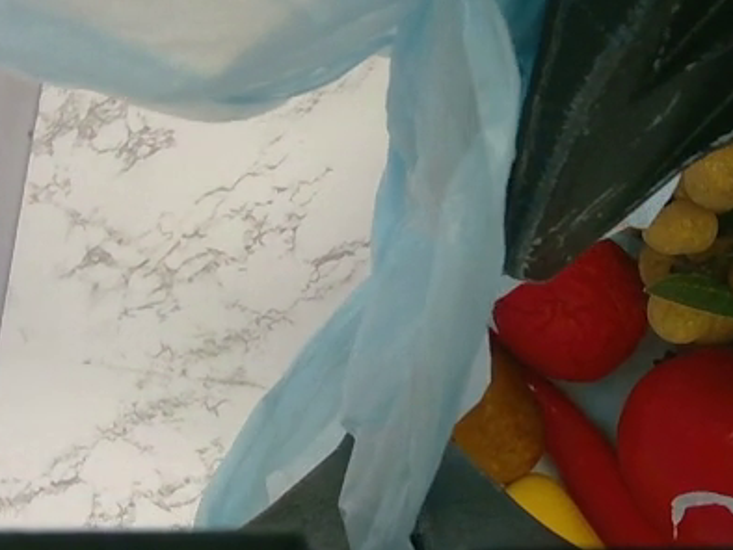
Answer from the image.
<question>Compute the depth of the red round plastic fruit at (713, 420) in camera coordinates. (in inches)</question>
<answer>roughly 10.9 in</answer>
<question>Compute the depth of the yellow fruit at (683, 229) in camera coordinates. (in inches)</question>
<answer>roughly 10.4 in</answer>
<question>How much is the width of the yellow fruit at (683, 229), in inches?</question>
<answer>roughly 0.9 in</answer>
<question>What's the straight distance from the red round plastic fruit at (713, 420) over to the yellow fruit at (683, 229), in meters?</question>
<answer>roughly 0.075 m</answer>
